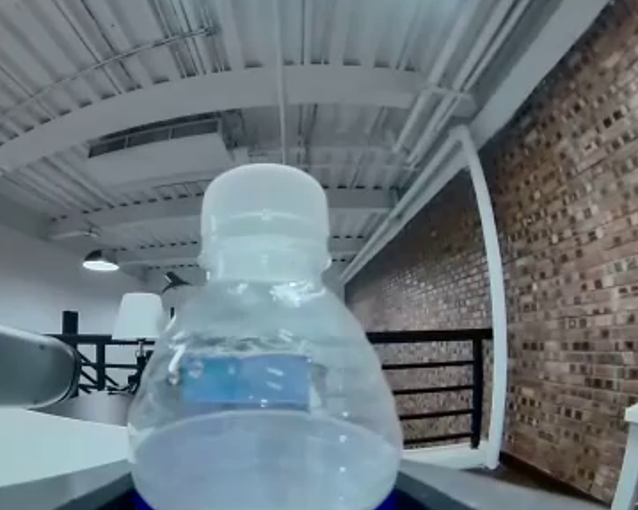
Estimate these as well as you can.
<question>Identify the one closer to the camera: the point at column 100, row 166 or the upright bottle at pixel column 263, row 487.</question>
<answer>the upright bottle at pixel column 263, row 487</answer>
